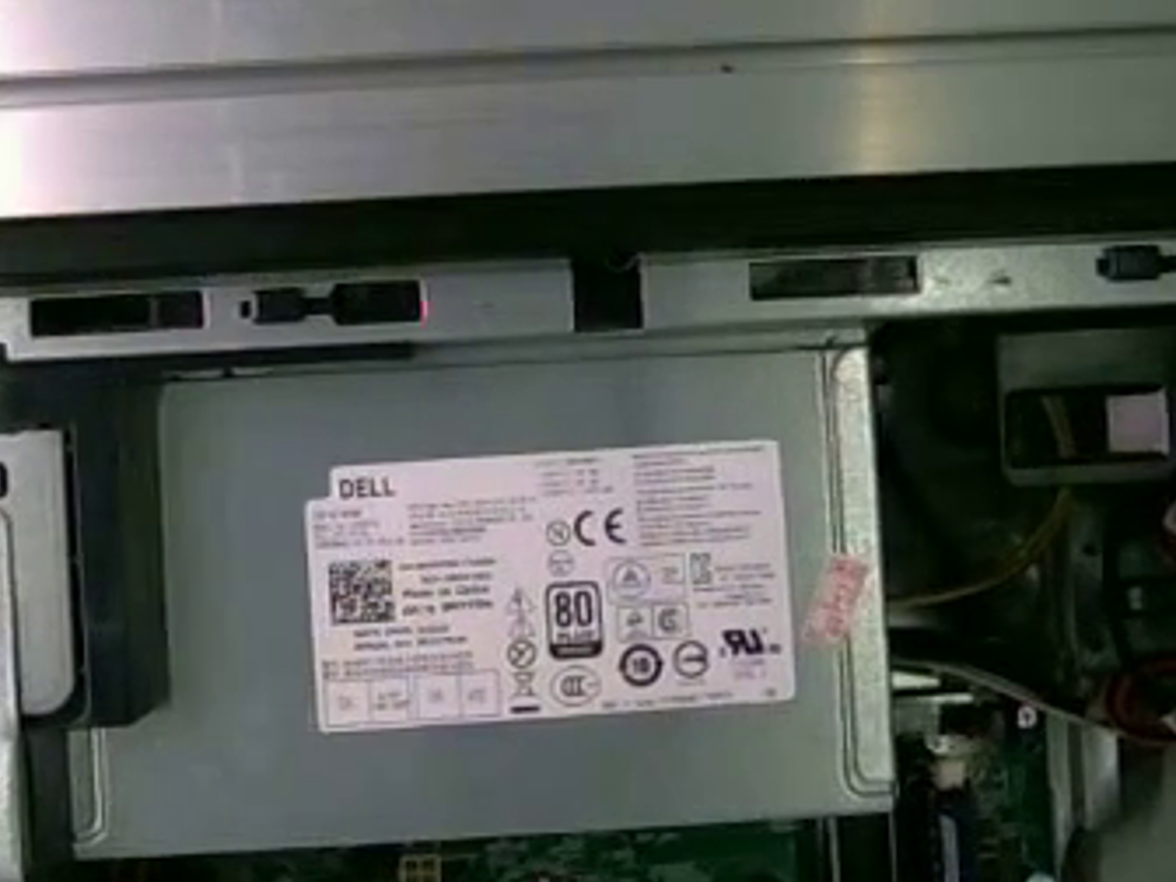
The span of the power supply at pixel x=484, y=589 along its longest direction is 4.2 inches.
